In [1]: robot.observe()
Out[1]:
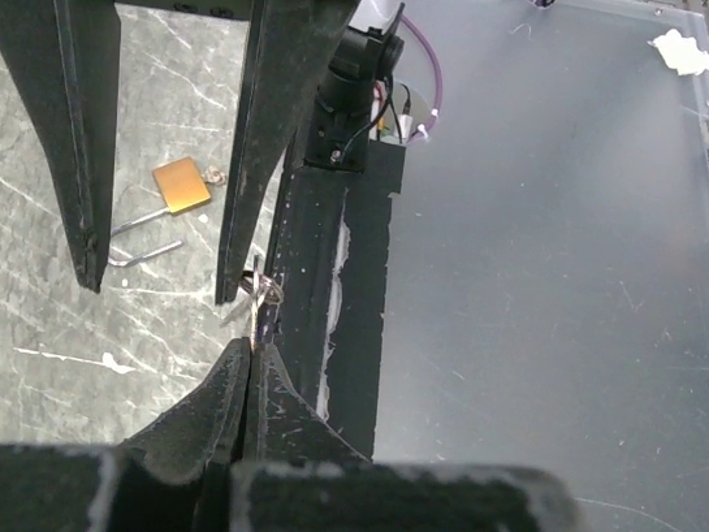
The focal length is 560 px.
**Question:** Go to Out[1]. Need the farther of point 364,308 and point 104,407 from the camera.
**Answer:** point 364,308

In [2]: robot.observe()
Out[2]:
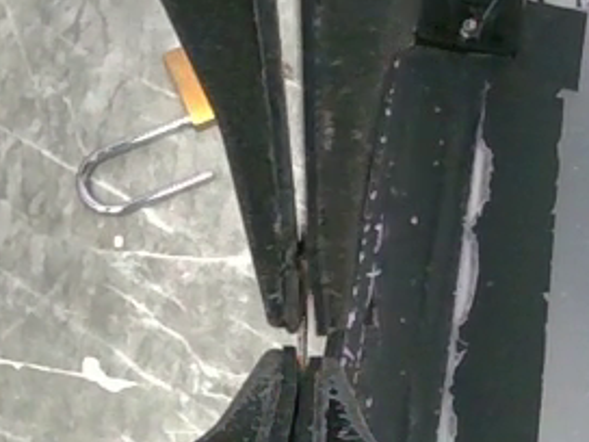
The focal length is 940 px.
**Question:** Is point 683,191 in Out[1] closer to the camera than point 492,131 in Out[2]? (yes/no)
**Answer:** no

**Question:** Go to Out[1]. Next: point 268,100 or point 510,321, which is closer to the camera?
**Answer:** point 268,100

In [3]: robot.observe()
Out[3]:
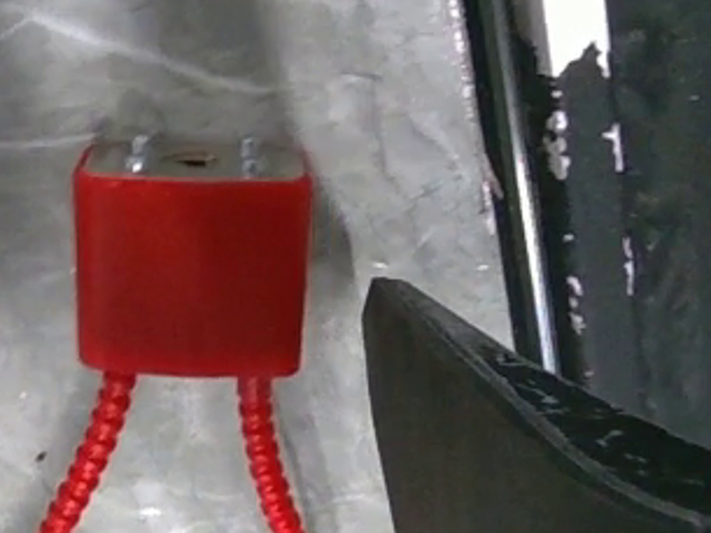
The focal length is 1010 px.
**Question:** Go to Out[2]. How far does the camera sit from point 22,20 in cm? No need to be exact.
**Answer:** 64 cm

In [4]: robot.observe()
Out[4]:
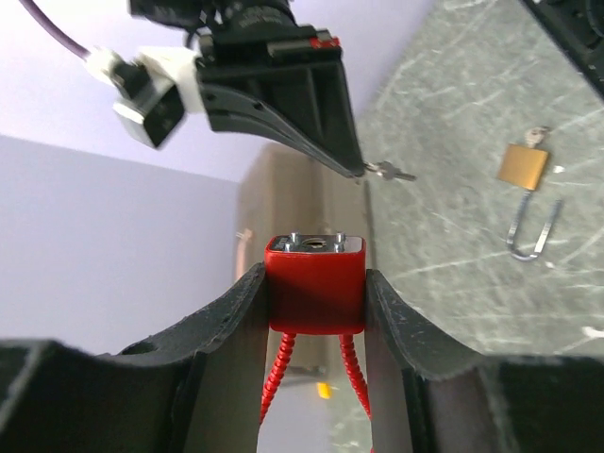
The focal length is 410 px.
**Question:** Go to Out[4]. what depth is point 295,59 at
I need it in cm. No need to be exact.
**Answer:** 28 cm

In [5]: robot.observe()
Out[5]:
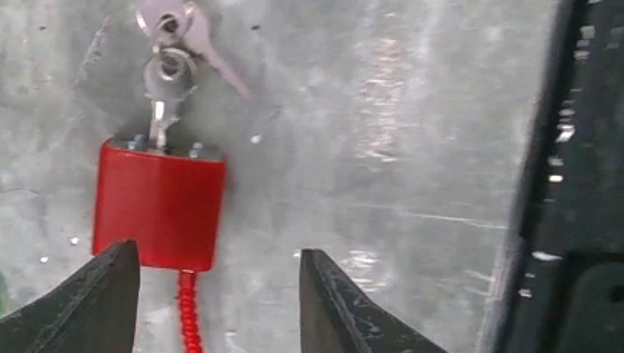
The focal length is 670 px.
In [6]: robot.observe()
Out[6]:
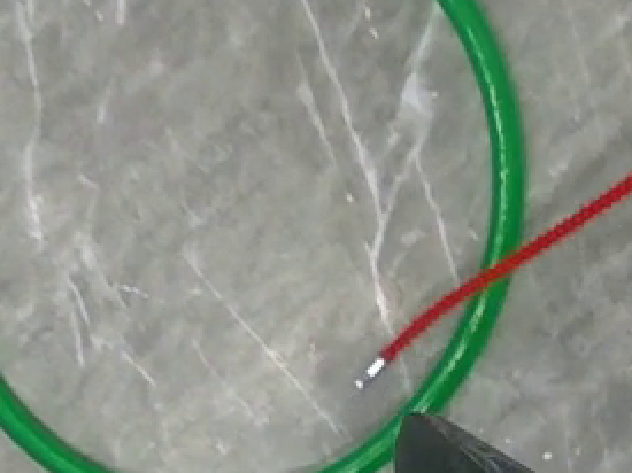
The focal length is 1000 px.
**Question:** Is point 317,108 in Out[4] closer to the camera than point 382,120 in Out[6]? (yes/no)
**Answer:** yes

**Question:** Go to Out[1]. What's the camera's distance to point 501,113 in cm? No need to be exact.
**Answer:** 72 cm

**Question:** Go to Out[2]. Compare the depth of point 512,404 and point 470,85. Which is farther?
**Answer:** point 470,85

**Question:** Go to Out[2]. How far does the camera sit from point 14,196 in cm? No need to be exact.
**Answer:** 58 cm

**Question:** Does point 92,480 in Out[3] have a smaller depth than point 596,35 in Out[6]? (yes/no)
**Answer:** yes

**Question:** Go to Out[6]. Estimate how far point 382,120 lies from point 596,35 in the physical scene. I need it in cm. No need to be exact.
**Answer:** 8 cm

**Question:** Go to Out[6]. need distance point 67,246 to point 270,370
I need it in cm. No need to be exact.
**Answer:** 10 cm

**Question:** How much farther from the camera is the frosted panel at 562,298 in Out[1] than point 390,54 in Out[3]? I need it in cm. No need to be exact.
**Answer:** 47 cm

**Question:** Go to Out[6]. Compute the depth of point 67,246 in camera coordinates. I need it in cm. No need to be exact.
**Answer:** 43 cm

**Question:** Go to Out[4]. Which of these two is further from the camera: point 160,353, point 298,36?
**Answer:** point 298,36

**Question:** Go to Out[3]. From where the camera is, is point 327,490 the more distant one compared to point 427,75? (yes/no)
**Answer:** yes

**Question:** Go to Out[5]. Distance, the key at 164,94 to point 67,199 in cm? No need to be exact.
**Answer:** 4 cm

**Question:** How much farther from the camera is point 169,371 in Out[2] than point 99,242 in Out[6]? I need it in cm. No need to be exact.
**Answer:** 11 cm

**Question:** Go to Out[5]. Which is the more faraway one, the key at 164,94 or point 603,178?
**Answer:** point 603,178

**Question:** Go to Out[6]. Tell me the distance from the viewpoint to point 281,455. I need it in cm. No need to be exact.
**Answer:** 41 cm

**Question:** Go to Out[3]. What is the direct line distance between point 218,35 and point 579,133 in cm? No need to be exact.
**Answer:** 6 cm

